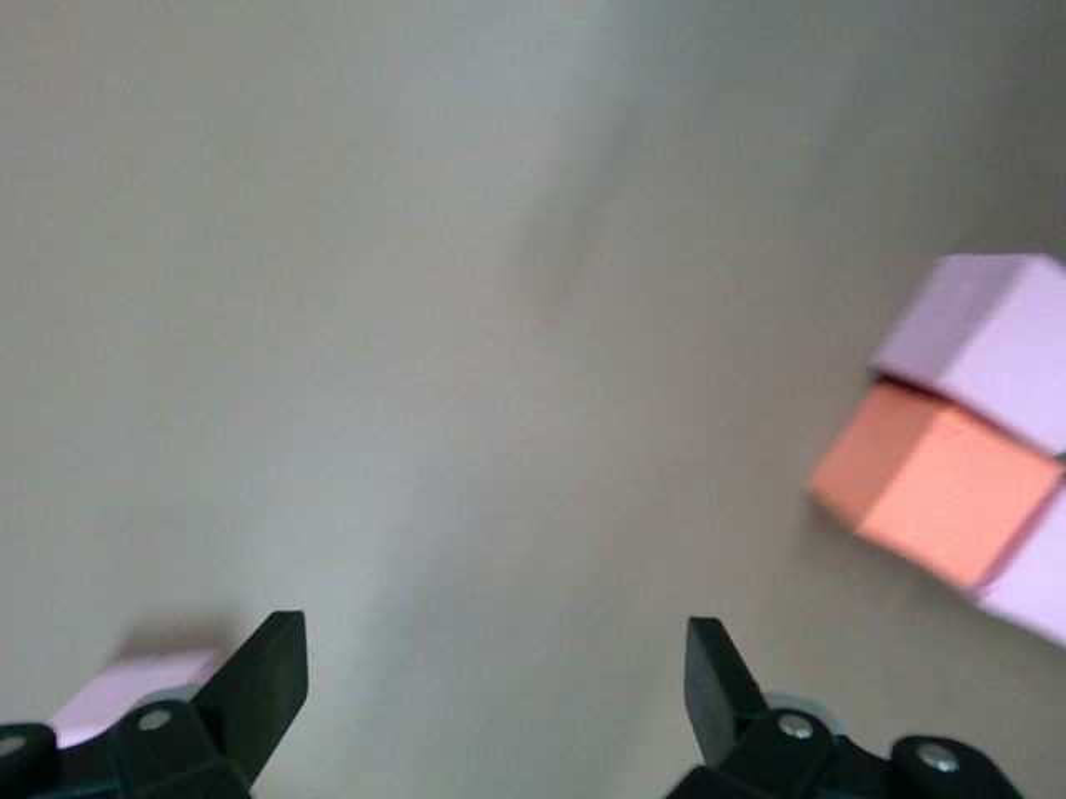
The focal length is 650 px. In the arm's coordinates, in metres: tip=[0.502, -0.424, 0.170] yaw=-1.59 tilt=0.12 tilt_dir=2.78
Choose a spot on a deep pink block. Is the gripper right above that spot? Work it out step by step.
Deep pink block: pixel (1026, 595)
Spot straight below the gripper: (531, 459)
Error right in the picture: about 0.219 m
Error up in the picture: about -0.049 m
Picture right, in the arm's axes = (cos(yaw), sin(yaw)) = (cos(-1.59), sin(-1.59)) = (-0.019, -1.000)
Picture up, in the arm's axes = (-sin(yaw), cos(yaw)) = (1.000, -0.019)
Move = error right * picture right + error up * picture up = 0.219 * (-0.019, -1.000) + (-0.049) * (1.000, -0.019) = (-0.053, -0.218) m
Goal = tip + move = (0.502, -0.424) + (-0.053, -0.218) = (0.449, -0.642) m
Distance to move = sqrt((-0.053)^2 + (-0.218)^2) = 0.224 m
Lined up (within 0.02 m)? 0.224 >= 0.02, so no
